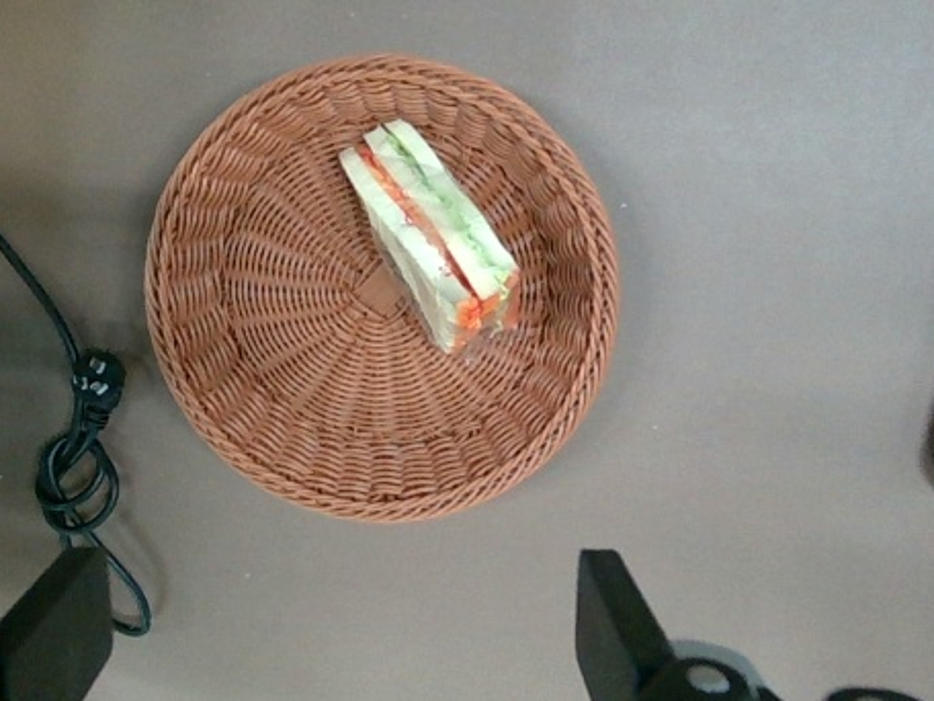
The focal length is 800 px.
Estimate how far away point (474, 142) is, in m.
0.497
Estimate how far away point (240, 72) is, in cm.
51.8
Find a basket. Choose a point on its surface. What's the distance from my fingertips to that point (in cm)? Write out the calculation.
Where the fingertips would meet: pixel (350, 560), depth ≈ 16.3 cm
Basket: pixel (261, 398), depth ≈ 54.7 cm
Forward = object depth - fingertip depth = 54.7 - 16.3 = 38.4 cm
Right of the fingertips ≈ -9.0 cm
Down from the fingertips ≈ 1.1 cm
Total distance = √(forward² + right² + down²) = √(38.4² + (-9.0)² + 1.1²) = 39.5 cm
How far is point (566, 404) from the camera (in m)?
0.493
